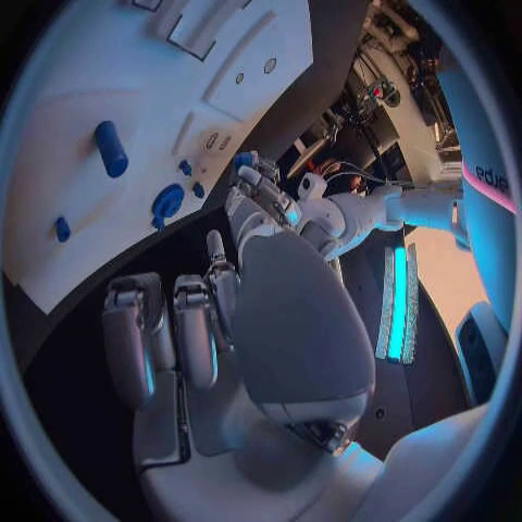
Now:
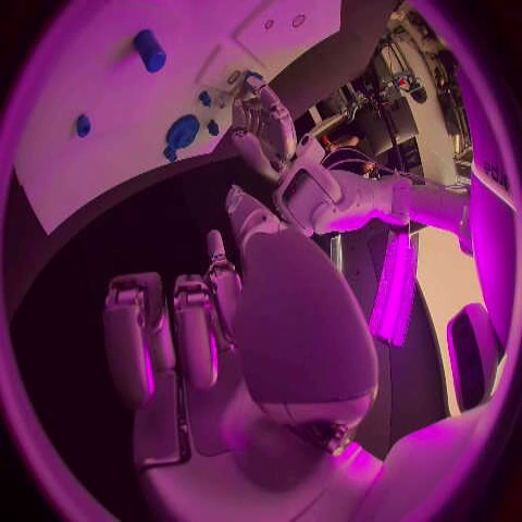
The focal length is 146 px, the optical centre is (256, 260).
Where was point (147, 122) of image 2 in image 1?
[130, 203]
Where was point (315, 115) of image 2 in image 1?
[299, 145]
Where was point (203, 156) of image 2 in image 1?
[194, 213]
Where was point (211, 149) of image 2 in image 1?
[200, 206]
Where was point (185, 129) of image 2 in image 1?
[170, 200]
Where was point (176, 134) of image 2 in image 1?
[161, 205]
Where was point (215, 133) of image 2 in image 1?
[201, 195]
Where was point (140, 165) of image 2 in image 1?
[130, 239]
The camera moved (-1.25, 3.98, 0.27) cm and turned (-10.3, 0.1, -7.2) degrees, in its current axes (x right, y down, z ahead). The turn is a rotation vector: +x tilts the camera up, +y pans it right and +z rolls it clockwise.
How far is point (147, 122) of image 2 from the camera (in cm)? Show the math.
Same point in image 1: (130, 203)
Lens distortion: too large to triangulate
Depth ≈ 12.6 cm
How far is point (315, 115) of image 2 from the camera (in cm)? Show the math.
Same point in image 1: (299, 145)
Lens distortion: too large to triangulate
Depth ≈ 116.0 cm
